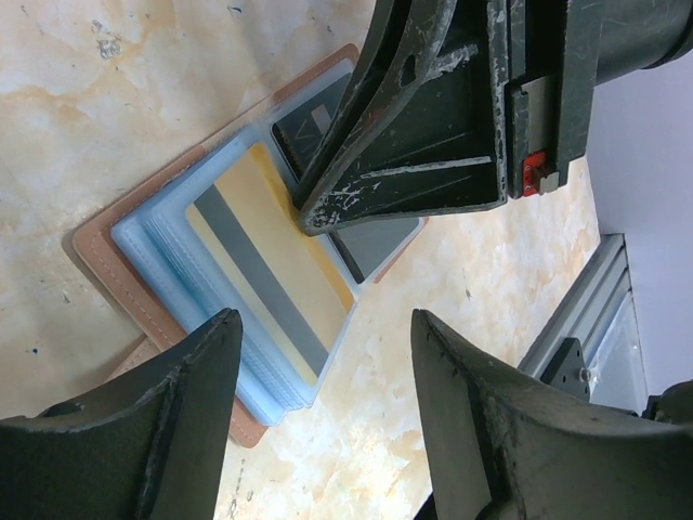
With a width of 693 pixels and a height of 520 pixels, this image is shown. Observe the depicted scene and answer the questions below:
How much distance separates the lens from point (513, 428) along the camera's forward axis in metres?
0.070

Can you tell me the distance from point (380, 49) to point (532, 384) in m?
0.123

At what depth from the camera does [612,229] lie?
1.933 ft

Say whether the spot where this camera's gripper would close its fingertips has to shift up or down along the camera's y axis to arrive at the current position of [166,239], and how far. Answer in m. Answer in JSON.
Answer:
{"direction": "up", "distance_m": 0.026}

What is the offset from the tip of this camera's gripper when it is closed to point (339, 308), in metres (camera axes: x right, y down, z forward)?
(0.004, 0.002, 0.060)

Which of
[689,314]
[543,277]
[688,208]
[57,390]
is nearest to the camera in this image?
[57,390]

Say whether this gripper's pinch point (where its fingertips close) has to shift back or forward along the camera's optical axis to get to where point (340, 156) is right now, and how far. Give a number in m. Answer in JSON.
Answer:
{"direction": "forward", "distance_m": 0.019}

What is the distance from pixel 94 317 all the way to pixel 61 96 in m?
0.069

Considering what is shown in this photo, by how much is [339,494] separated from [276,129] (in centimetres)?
17.0

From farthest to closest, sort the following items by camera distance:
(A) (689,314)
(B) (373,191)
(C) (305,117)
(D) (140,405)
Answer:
(A) (689,314)
(C) (305,117)
(B) (373,191)
(D) (140,405)

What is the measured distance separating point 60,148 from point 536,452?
147 millimetres

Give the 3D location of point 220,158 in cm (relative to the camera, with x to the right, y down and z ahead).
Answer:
(-4.6, -3.6, 16.7)

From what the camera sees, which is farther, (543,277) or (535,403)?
(543,277)

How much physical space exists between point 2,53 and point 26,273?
0.063 metres

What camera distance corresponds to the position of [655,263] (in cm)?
57.8

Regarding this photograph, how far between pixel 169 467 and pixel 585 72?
5.65 inches

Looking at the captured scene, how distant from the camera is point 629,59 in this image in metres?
0.147

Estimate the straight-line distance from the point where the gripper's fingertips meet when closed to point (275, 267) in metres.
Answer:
0.041

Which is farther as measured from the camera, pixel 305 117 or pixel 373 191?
pixel 305 117

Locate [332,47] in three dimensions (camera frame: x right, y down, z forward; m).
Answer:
(-0.007, -0.103, 0.225)

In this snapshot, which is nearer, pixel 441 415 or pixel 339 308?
pixel 441 415

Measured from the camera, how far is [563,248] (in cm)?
44.4

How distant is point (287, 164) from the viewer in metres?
0.196

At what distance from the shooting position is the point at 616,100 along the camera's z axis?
1.717 ft

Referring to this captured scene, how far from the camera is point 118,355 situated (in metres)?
0.149

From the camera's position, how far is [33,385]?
131 mm

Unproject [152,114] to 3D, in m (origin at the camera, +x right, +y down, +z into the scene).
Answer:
(-0.068, -0.051, 0.159)
